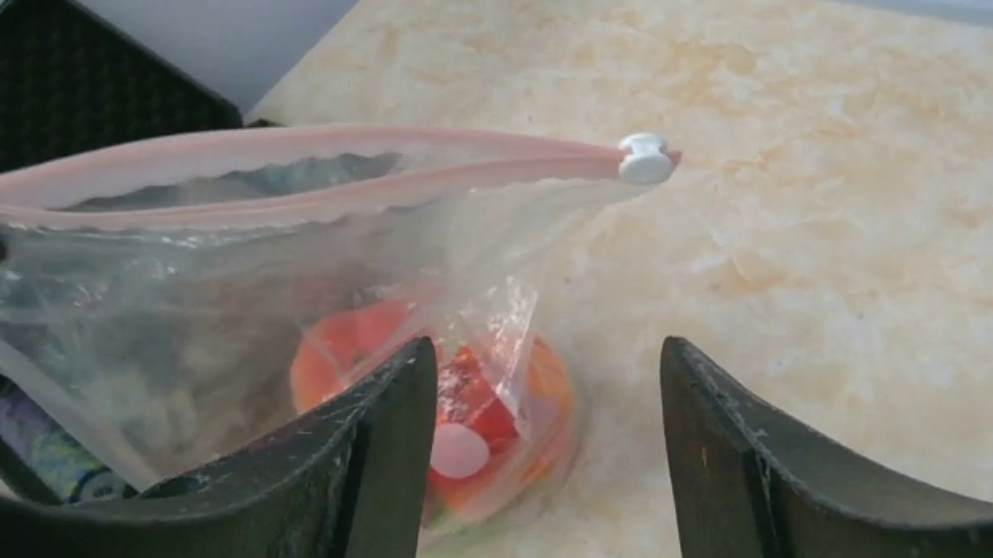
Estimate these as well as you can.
Please estimate how far the tiny white slider at (645, 166) lies ahead of the gripper tips along its pointing axis. Answer in inches. Number only.
2.8

Before grasping the bag at (232, 263), should you move the gripper right? (yes/no)
no

If I wanted my jaws lined up with the tiny white slider at (645, 166), how far would I slide sideways, in inches?
right 1.0

